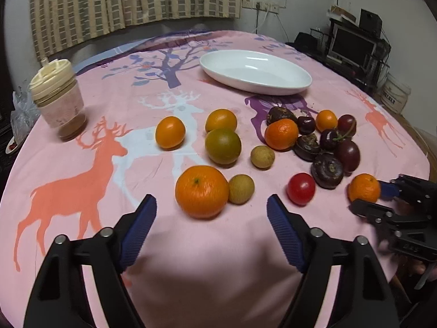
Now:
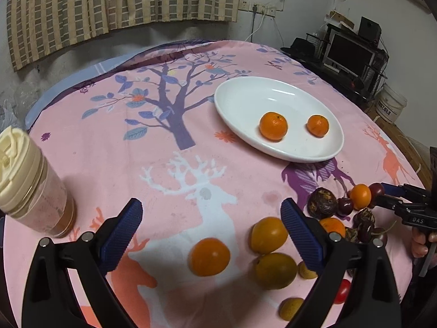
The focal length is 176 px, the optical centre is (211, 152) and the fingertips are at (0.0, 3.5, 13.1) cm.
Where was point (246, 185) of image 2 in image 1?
[213, 104]
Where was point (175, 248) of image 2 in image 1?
[149, 133]
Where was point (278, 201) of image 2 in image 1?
[238, 113]
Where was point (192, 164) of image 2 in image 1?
[176, 93]
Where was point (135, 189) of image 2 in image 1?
[132, 106]
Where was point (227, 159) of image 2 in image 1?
[203, 90]
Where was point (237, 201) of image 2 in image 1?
[204, 111]
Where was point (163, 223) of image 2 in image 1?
[145, 122]
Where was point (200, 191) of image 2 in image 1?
[177, 106]
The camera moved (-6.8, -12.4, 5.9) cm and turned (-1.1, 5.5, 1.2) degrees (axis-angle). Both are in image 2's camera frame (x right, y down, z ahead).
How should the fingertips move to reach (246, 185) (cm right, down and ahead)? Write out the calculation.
Match in image 1: (213, 104)
Lens distortion: small
Corrected for the turn = (213, 104) rotated by (1.1, -5.5, -1.2) degrees = (195, 100)
Parallax in y = 100 − 185 = -85 px
Pixels from centre = 100 − 152 = -52 px
Depth = (focal length × move down − pixels from centre × move ahead) / parallax = (176 × (-12.4) − (-52) × 5.9) / (-85) = (-2182.4 − (-306.8)) / (-85) = -1875.6 / (-85) = 22.1 cm
Right of the camera = (x − centre x) × depth / focal length = (246 − 211) × 22.1 / 176 = 4.4 cm
Down from the camera = (y − centre y) × depth / focal length = (185 − 152) × 22.1 / 176 = 4.1 cm
Offset = (right, down, depth) − fingertips = (4.4, 4.1, 22.1) − (0.0, 3.5, 13.1) = (4.4, 0.6, 9.0) cm
Is that point where the fingertips would close? no
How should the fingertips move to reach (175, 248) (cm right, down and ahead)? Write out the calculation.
Match in image 1: (149, 133)
Lens distortion: too large to triangulate
Estimated depth ≈ 15.6 cm
Right of the camera ≈ -3.6 cm
Down from the camera ≈ 9.7 cm
Offset = (right, down, depth) − fingertips = (-3.6, 9.7, 15.6) − (0.0, 3.5, 13.1) = (-3.6, 6.2, 2.5) cm
Is that point where the fingertips would close? no
